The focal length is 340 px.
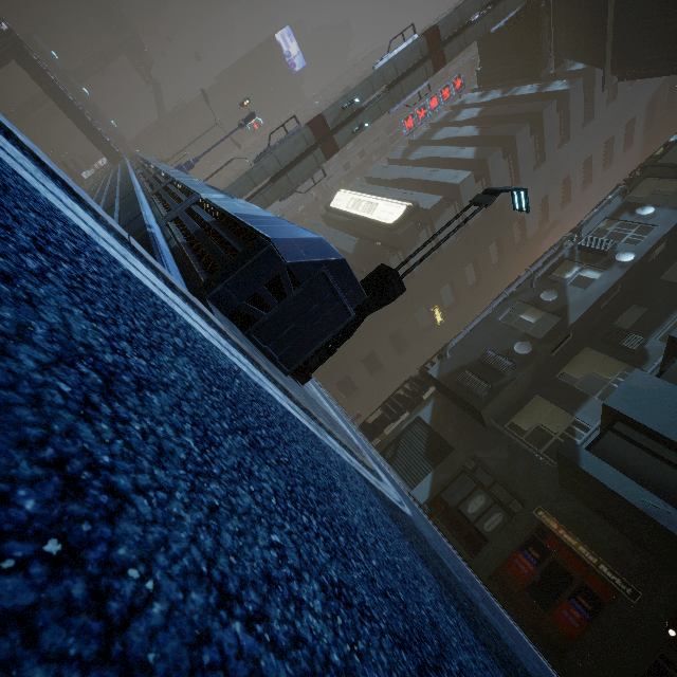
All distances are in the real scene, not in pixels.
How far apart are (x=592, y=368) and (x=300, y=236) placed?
45.2ft

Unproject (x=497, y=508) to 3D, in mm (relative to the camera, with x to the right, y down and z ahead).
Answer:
(5791, 6175, 12312)

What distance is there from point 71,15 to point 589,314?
375 ft

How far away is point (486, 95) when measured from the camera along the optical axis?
3238cm

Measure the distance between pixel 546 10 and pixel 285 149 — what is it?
22903 mm

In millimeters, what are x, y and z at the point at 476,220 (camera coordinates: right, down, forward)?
(11151, -9528, 27344)

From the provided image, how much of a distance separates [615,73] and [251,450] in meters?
30.9

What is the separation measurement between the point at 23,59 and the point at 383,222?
42.2 meters

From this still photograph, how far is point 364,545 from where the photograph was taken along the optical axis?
2127mm

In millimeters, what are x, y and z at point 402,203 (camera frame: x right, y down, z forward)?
(4727, -9961, 25000)

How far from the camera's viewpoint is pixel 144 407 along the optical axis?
43.9 inches

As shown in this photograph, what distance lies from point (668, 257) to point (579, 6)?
19.0 metres

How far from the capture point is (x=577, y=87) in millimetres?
26344

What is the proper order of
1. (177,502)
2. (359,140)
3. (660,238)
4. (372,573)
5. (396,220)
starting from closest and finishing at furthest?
(177,502)
(372,573)
(660,238)
(396,220)
(359,140)

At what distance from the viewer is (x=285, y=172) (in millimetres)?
19281

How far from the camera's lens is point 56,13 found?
72.4 meters

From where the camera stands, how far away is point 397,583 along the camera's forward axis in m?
2.11

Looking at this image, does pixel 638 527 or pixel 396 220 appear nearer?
pixel 638 527

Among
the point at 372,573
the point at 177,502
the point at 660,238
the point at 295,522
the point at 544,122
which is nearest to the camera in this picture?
the point at 177,502

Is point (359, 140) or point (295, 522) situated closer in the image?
point (295, 522)

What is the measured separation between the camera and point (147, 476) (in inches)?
34.5

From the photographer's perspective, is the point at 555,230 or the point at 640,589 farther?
the point at 555,230

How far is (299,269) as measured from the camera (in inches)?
202
